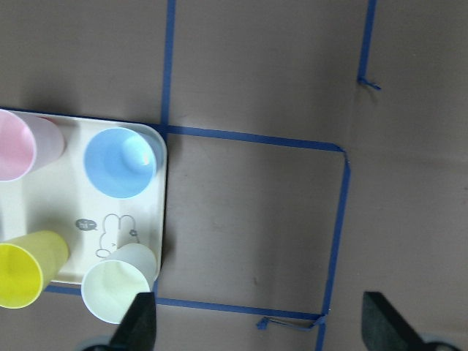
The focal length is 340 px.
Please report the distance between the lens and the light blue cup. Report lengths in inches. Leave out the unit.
16.7
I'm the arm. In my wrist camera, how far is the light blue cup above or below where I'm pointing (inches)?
2.3 up
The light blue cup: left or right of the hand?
left
